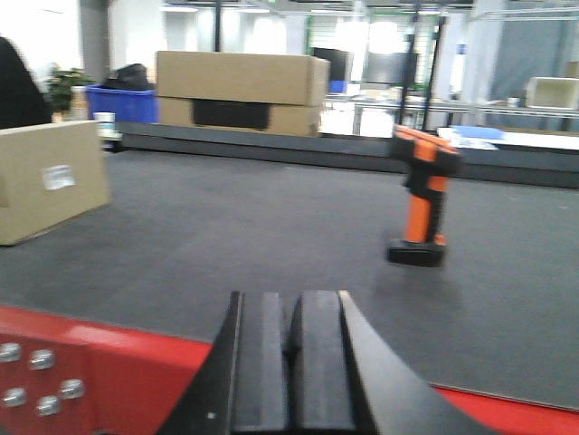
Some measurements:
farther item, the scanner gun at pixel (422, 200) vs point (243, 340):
the scanner gun at pixel (422, 200)
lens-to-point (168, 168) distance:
1143 millimetres
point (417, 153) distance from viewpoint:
538 millimetres
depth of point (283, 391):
83 millimetres
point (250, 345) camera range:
94 millimetres
